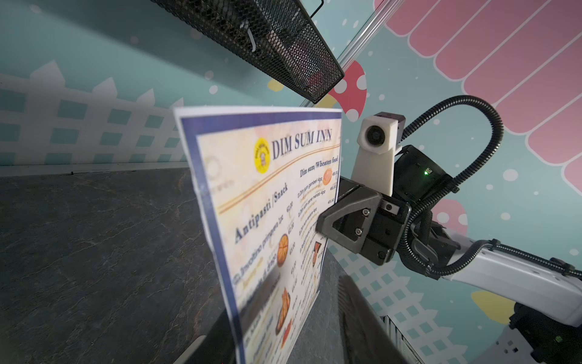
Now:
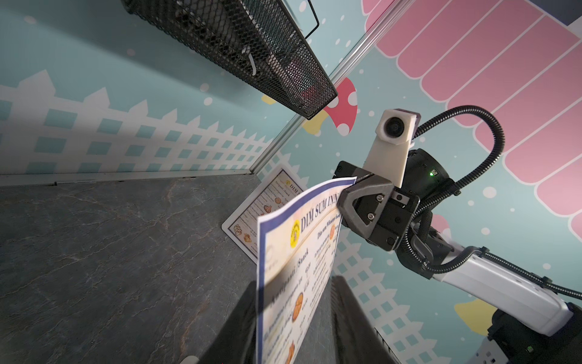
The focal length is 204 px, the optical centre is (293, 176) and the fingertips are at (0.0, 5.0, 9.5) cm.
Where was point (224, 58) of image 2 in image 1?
[222, 34]
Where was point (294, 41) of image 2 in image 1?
[298, 21]
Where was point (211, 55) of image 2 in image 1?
[208, 30]
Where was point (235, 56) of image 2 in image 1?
[234, 31]
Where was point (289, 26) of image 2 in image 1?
[292, 4]
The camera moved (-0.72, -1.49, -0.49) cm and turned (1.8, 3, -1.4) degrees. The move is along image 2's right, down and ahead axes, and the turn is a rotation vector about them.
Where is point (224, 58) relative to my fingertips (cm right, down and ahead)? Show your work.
Same point in image 1: (222, 34)
Lens distortion: small, but non-square pixels can throw off triangulation
Depth by eye ~ 20.5 cm
Right of the camera ~ -7.0 cm
Down from the camera ~ -11.2 cm
From the fingertips = (right, down, depth) - fingertips = (-7.0, -11.2, 20.5) - (0.0, 5.0, 9.5) = (-7.0, -16.2, 11.0) cm
Between the fingers? no
